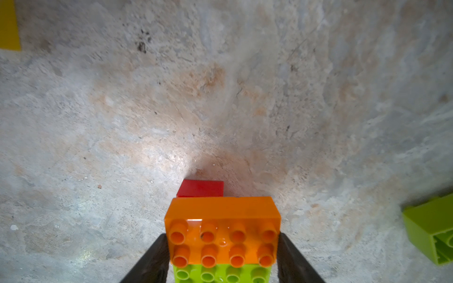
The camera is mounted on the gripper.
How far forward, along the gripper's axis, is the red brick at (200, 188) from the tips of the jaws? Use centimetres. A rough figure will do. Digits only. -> 3
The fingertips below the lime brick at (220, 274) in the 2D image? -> no
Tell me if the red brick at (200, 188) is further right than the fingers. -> no
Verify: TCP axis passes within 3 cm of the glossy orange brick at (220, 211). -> yes
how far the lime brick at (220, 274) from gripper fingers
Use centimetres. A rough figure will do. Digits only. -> 2
